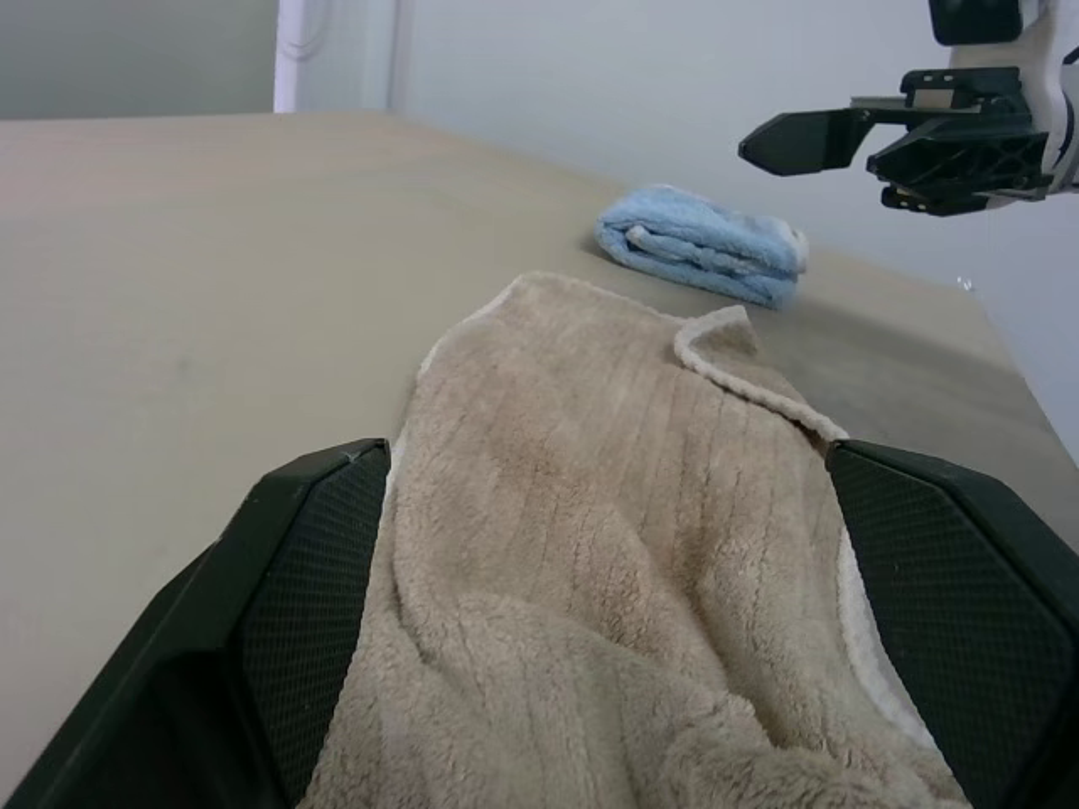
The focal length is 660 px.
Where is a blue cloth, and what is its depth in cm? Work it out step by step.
Pixel: (665, 231)
Endpoints: (604, 214), (799, 272)
Span in the image = √((799 − 604)² + (272 − 214)²) = 203 px
True span ≈ 14.3 cm
Depth = focal length × true span / span in the image = 660 × 14.3 / 203 = 46.5 cm
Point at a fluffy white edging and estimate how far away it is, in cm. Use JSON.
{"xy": [735, 319], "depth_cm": 36.1}
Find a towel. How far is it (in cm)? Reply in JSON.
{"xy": [604, 624], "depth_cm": 17.1}
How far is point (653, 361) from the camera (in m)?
0.334
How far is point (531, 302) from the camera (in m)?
0.373
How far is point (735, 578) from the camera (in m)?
0.180
